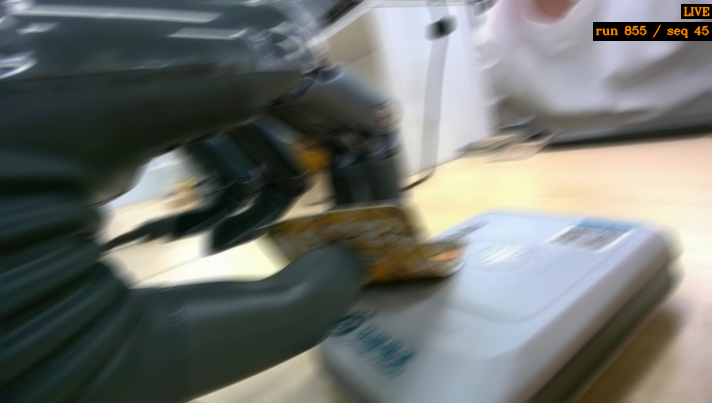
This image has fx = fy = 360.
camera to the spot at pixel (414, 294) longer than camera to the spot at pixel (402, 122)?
no
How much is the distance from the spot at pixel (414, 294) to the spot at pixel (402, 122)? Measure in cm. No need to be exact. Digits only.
40
